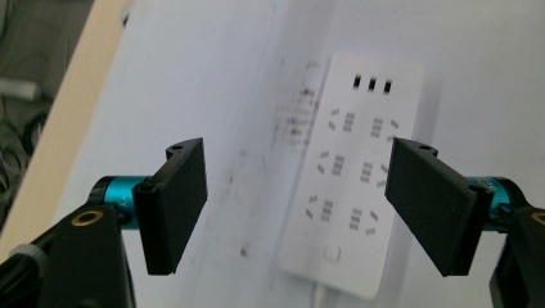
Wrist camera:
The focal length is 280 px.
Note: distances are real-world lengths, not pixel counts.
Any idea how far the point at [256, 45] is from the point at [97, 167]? 24.5 cm
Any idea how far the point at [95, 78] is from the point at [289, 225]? 33.6 cm
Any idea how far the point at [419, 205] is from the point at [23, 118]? 193.1 cm
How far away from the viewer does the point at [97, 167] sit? 34.1 cm
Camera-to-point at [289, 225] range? 24.8 cm
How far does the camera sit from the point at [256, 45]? 33.2 cm
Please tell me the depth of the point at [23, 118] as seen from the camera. 145.2 cm
